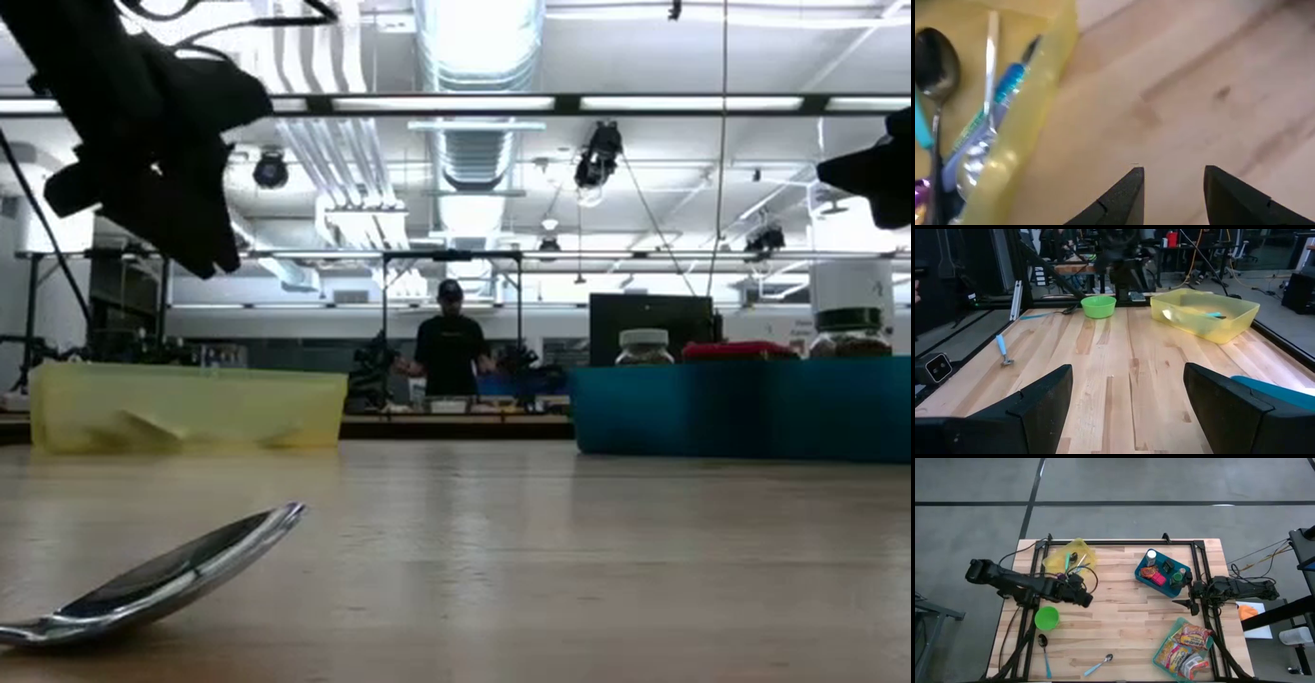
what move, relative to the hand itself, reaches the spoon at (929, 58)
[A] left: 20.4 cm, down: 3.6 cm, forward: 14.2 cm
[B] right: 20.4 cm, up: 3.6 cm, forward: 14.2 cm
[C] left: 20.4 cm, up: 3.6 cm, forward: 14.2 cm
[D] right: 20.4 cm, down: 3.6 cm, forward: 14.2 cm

[C]

